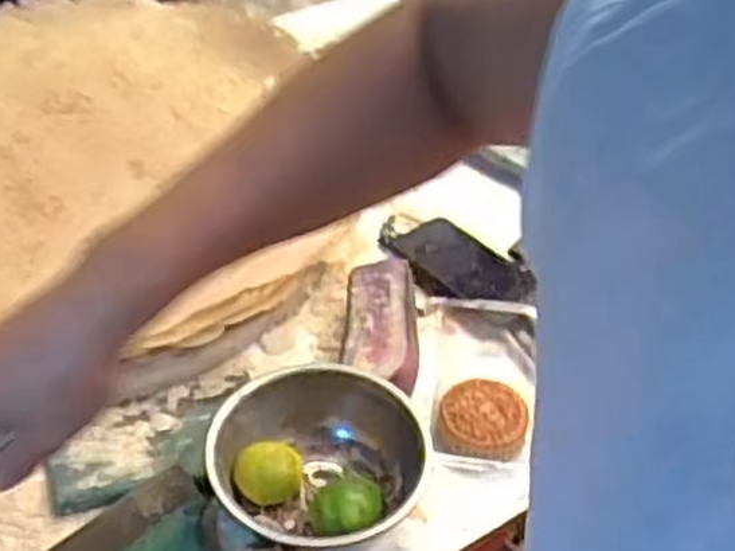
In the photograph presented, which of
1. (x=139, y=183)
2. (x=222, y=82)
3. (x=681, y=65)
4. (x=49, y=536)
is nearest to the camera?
(x=681, y=65)

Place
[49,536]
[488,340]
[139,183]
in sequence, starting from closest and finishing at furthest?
[49,536], [488,340], [139,183]

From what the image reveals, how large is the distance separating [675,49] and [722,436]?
0.351 ft

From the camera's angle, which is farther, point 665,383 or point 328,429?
point 328,429

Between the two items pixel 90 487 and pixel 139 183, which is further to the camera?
pixel 139 183

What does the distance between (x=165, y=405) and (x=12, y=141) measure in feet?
1.278

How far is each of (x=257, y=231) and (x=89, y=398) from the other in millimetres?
111

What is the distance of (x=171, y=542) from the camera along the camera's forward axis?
26.67 inches

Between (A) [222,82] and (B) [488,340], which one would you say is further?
(A) [222,82]

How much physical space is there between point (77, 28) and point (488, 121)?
0.849 m

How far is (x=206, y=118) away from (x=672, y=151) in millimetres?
872

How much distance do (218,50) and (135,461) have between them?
23.50 inches

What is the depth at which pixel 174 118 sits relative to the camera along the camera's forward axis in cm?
107.4

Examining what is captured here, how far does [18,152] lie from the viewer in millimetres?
989

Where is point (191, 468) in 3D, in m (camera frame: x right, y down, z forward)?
(-0.139, 0.152, 0.733)

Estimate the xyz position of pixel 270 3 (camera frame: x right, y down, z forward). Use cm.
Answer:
(-19.8, -55.6, 190.5)

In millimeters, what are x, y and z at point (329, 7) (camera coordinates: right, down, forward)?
(-51, -359, 1253)

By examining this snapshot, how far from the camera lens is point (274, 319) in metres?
0.859

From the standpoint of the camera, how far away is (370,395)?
2.510ft

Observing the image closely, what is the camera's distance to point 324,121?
430mm

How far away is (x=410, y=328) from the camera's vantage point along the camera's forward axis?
807 millimetres

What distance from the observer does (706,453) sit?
0.836 feet

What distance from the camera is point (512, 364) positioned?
33.28 inches
